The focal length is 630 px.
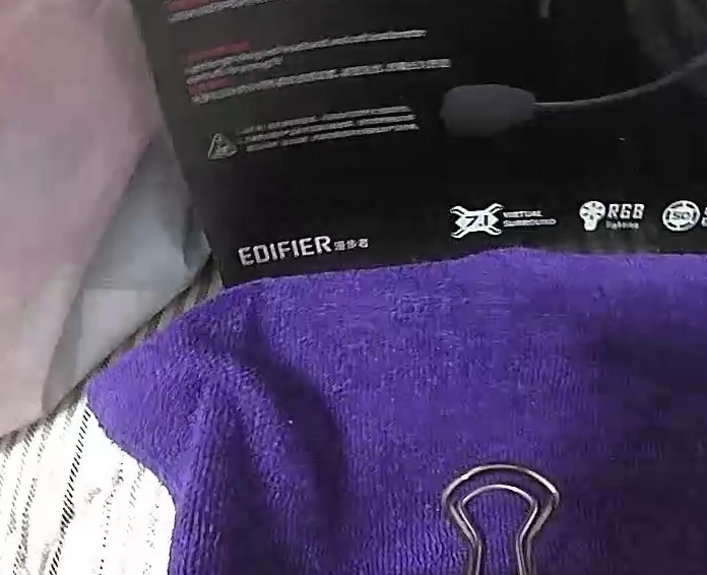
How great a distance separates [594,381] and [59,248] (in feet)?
0.473

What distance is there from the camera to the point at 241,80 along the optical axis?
151 millimetres

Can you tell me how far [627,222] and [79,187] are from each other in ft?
0.515

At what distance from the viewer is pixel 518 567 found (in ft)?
0.381

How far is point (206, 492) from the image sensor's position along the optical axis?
0.369 ft

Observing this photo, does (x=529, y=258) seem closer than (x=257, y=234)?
Yes

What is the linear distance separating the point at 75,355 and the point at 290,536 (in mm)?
103

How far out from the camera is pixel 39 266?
15.6 centimetres

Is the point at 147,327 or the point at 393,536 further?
the point at 147,327

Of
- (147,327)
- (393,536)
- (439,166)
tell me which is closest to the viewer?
(393,536)

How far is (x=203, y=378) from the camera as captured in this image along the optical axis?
5.06 inches

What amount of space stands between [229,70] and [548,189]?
0.302 feet

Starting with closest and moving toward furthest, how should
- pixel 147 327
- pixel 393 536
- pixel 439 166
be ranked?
pixel 393 536 → pixel 439 166 → pixel 147 327

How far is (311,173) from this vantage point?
0.559 feet

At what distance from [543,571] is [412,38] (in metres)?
0.126

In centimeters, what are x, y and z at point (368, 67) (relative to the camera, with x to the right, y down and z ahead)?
(0.1, -5.5, 14.9)

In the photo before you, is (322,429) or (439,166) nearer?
(322,429)

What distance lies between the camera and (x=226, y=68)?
0.149 meters

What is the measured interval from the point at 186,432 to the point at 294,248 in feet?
0.252

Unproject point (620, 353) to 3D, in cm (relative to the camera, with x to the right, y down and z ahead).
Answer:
(6.1, 1.4, 13.4)

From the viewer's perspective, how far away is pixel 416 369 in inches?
5.44

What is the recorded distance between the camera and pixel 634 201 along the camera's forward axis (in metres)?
0.170

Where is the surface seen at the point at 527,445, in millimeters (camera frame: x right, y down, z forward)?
(40, 36, 135)
